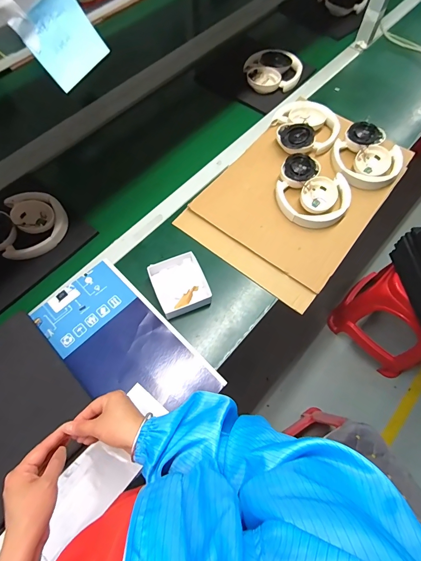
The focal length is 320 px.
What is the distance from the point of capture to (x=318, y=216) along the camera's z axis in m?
0.676

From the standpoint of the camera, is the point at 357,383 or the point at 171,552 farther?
the point at 357,383

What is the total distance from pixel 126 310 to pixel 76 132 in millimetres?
533

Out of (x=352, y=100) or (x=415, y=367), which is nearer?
(x=352, y=100)

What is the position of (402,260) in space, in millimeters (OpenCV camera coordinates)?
(576, -59, 958)

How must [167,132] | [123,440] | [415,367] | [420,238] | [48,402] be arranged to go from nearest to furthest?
[123,440], [48,402], [420,238], [415,367], [167,132]

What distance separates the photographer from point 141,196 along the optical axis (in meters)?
0.764

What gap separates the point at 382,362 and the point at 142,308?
1027 millimetres

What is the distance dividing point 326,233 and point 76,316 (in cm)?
53.8

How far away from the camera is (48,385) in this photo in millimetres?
551

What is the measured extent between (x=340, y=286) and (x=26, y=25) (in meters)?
1.416

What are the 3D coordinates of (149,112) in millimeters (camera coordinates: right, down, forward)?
(-272, -751, 1420)

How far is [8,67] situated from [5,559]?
3.910 ft

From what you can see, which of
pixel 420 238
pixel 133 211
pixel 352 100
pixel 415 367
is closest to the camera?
pixel 133 211

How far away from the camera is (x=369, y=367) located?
1279mm

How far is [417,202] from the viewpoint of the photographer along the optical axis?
5.184ft

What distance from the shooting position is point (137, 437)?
370mm

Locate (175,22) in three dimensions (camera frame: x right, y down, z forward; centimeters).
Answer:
(-14.4, -105.9, 130.9)

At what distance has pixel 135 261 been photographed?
0.668 meters

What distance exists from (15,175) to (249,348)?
108.3 cm

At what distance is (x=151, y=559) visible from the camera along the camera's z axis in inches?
7.72

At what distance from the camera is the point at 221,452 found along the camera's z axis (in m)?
0.348

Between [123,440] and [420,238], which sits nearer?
[123,440]
